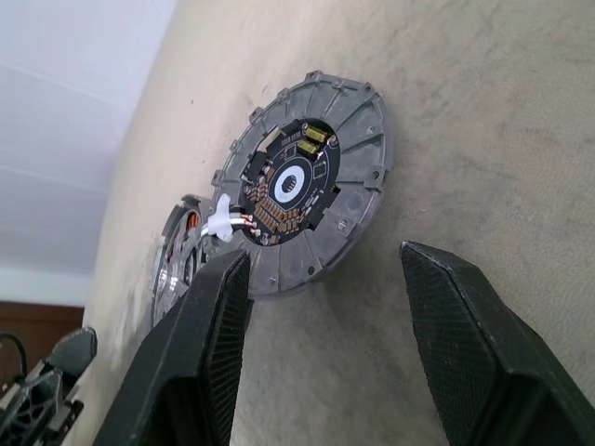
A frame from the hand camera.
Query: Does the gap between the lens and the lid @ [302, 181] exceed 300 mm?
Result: no
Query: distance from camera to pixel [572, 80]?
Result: 80 mm
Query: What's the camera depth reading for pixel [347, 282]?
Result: 113 mm
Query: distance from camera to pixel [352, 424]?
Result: 100 mm
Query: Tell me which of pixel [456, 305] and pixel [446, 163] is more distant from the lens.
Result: pixel [446, 163]
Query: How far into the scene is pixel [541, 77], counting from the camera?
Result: 85 mm
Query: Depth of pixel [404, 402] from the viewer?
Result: 88 mm
